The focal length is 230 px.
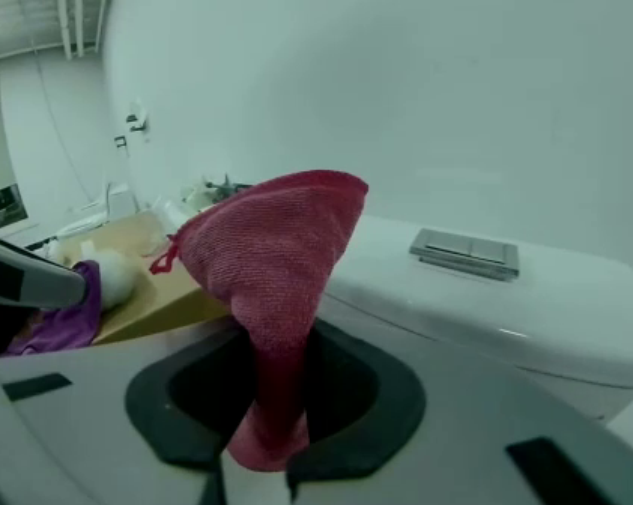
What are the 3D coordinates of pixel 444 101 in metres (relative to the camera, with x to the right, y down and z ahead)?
(0.179, -0.190, 0.244)

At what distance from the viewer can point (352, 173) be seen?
385mm

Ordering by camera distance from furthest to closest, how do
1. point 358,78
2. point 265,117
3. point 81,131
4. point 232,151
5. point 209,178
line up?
point 81,131 → point 209,178 → point 232,151 → point 265,117 → point 358,78

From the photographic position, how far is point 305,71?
0.33 m

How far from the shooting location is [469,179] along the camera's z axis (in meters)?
0.28

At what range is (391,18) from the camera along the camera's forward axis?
21.2 cm

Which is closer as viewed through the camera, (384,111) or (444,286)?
(444,286)

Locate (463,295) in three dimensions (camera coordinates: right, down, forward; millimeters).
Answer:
(118, 38, 174)

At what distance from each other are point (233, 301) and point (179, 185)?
3.641ft

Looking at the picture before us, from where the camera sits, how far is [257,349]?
0.295ft

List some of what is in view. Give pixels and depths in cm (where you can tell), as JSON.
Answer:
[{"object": "red cloth", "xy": [272, 248], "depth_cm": 9.7}, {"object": "toilet tank", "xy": [526, 323]}]

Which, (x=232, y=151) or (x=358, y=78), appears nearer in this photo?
(x=358, y=78)

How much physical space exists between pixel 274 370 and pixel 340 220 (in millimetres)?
74

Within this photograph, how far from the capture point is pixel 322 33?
10.78 inches

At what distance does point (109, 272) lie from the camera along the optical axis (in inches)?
10.09

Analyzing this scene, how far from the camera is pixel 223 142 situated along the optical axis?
0.58 metres

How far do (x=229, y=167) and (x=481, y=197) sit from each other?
0.63 metres

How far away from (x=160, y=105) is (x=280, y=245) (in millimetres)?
1196
